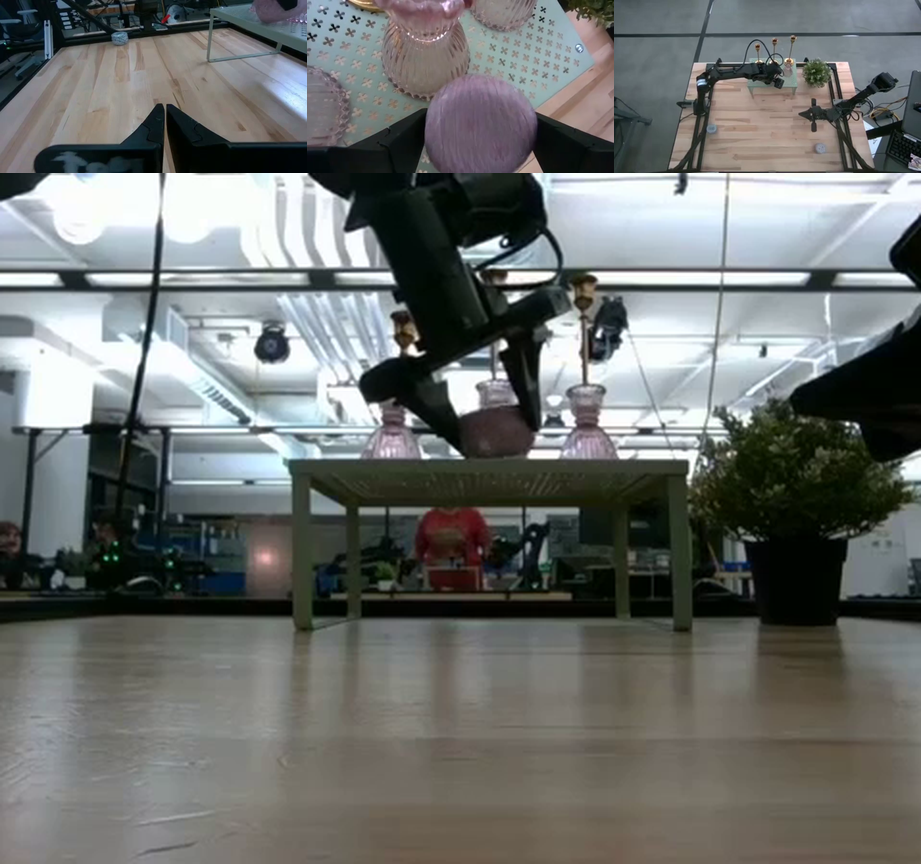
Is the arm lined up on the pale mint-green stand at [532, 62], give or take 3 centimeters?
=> No.
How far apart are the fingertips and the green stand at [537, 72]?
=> 7.7 centimeters.
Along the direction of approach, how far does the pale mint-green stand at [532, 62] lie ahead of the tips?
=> 4.7 centimeters.
